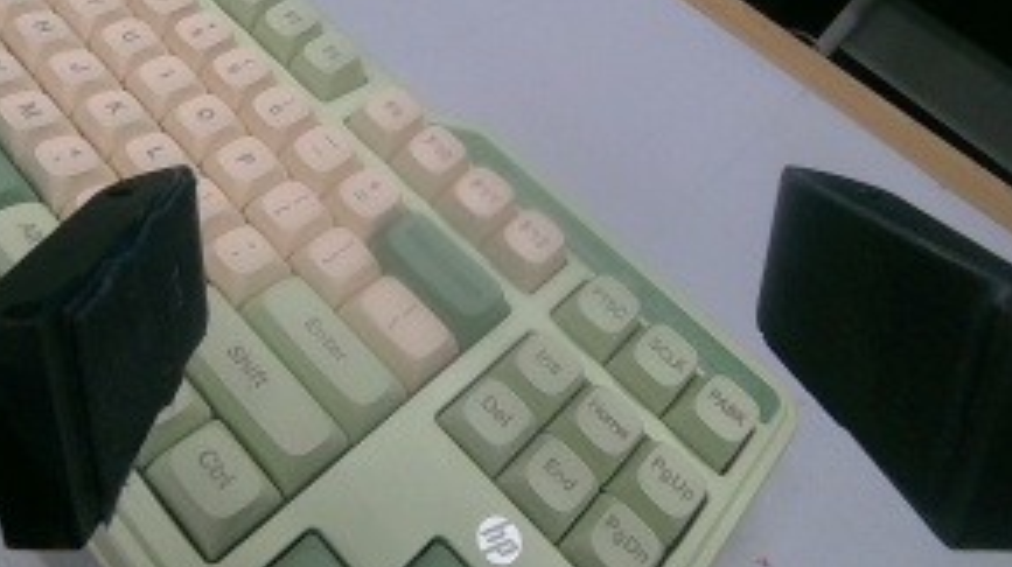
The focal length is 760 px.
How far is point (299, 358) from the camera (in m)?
0.173
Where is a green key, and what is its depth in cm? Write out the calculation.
Pixel: (421, 257)
Edges: (388, 224), (492, 327)
Apparent size = sqrt((492 - 388)**2 + (327 - 224)**2) = 146 px
Physical size ~ 3.8 cm
Depth = focal length * physical size / apparent size = 760 * 3.8 / 146 = 19.8 cm
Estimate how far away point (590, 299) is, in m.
0.200
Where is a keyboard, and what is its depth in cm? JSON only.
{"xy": [467, 428], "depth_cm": 17.3}
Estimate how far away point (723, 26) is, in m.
0.458
